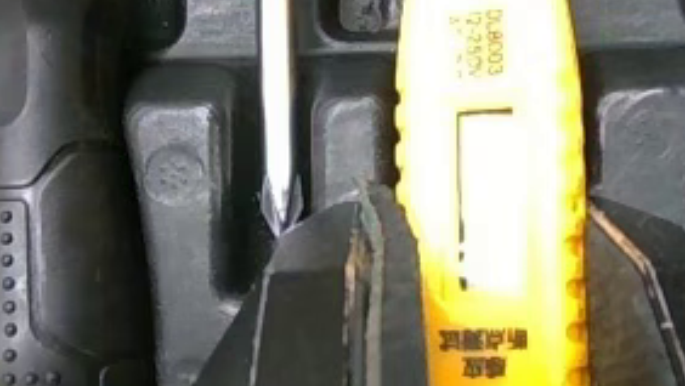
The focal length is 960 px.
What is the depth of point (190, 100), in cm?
10.8
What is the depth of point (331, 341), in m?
0.069
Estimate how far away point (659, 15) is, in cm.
11.2
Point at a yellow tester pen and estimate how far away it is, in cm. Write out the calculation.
Pixel: (489, 154)
Edges: (400, 160), (582, 151)
Size in pixels = √((582 - 400)² + (160 - 151)²) = 182 px
Physical size ≈ 1.8 cm
Distance = focal length × physical size / size in pixels = 960 × 1.8 / 182 = 9.5 cm
